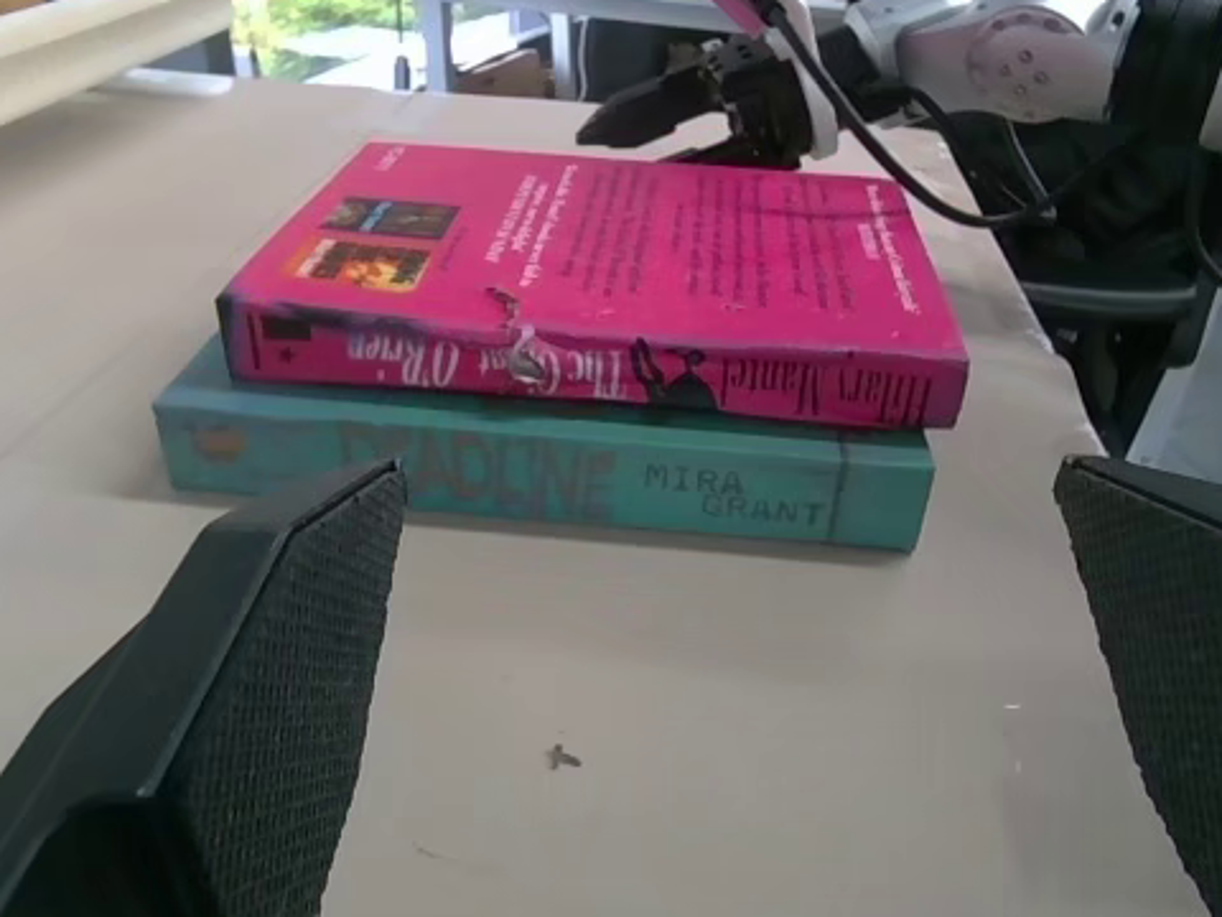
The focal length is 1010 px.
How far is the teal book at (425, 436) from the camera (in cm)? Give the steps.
Actual size: about 23.0 cm
Edges: (153, 409), (931, 487)
Apparent size = sqrt((931 - 153)^2 + (487 - 409)^2) = 782 px
Depth = focal length * actual size / apparent size = 1010 * 23.0 / 782 = 29.7 cm
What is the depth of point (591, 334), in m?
0.290
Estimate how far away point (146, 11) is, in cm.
54.8
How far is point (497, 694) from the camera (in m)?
0.243
